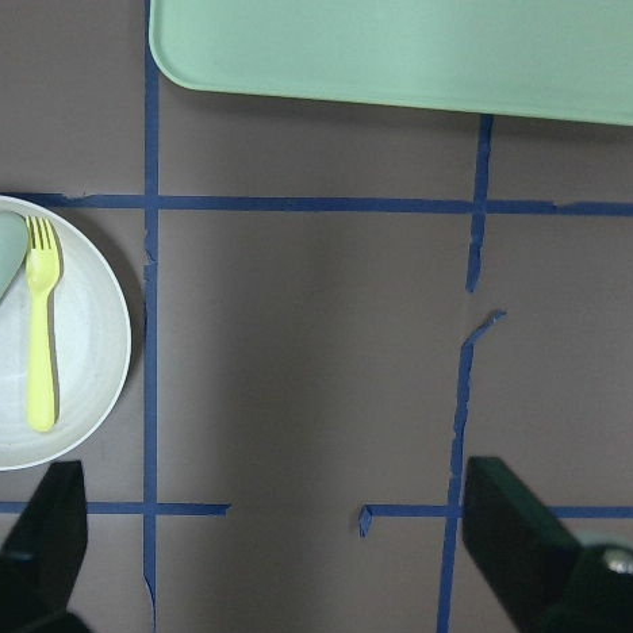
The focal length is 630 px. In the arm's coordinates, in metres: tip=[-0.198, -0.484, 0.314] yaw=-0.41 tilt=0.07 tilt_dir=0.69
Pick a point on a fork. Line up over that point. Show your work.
Fork: at (43, 256)
Going straight down, the gripper lands at: (239, 314)
Offset right in the picture ~ -0.139 m
Offset up in the picture ~ 0.046 m
Picture right, in the arm's axes = (cos(yaw), sin(yaw)) = (cos(-0.41), sin(-0.41)) = (0.917, -0.399)
Picture up, in the arm's axes = (-sin(yaw), cos(yaw)) = (0.399, 0.917)
Move = offset right * picture right + offset up * picture up = -0.139 * (0.917, -0.399) + 0.046 * (0.399, 0.917) = (-0.109, 0.098) m
Target = tip + move = (-0.198, -0.484) + (-0.109, 0.098) = (-0.307, -0.386) m
Distance to move = sqrt((-0.109)**2 + 0.098**2) = 0.147 m
Lined up already (within 0.02 m)? 0.147 >= 0.02, so no
